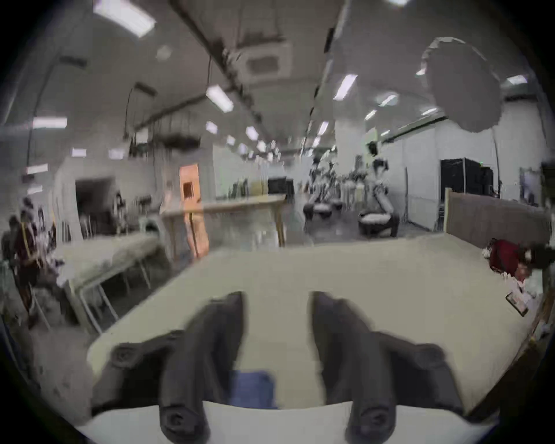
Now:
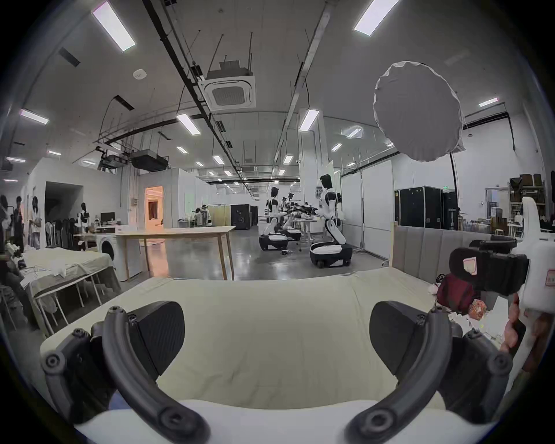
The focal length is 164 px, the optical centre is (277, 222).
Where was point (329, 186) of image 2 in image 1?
[376, 153]
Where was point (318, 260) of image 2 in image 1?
[367, 229]
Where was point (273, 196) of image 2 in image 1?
[316, 165]
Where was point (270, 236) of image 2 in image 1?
[315, 206]
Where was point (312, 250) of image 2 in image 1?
[360, 219]
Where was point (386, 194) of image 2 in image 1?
[430, 164]
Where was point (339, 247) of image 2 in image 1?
[387, 216]
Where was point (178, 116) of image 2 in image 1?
[207, 92]
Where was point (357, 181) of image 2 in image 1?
[399, 149]
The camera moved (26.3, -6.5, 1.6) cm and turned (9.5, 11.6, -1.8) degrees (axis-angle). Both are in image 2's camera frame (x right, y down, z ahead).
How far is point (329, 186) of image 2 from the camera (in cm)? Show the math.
In image 1: (376, 153)
Lens distortion: too large to triangulate
Estimated depth ≈ 267.9 cm
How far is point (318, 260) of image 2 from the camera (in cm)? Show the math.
In image 1: (367, 229)
Lens distortion: too large to triangulate
Estimated depth ≈ 259.7 cm
